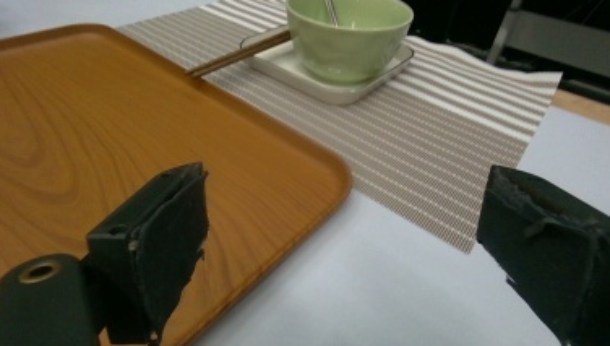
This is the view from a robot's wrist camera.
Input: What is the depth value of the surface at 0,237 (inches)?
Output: 7.7 inches
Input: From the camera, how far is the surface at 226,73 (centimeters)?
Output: 35.6 centimeters
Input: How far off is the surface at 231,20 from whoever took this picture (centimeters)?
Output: 46.3 centimeters
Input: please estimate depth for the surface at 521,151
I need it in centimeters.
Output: 28.9 centimeters
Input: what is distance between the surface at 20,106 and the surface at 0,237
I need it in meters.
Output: 0.143 meters
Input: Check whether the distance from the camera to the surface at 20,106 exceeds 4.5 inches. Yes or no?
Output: yes
